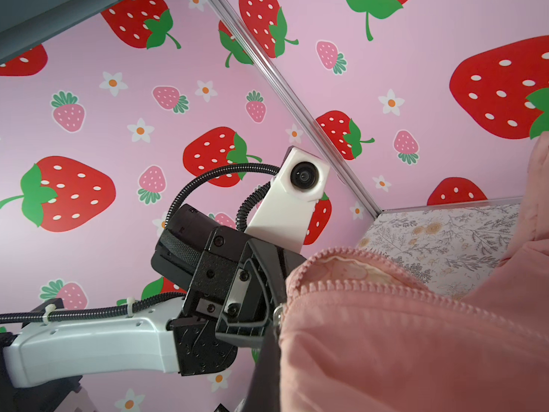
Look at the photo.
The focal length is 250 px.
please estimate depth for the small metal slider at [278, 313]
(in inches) 3.9 inches or so.
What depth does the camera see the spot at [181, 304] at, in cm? I'd say 29.0 centimetres.
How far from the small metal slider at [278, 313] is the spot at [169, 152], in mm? Roughly 699 millimetres.
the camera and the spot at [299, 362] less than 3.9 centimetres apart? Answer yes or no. no
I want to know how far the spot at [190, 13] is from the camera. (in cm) About 75.6 centimetres from the camera.
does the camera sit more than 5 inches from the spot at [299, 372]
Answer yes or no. no
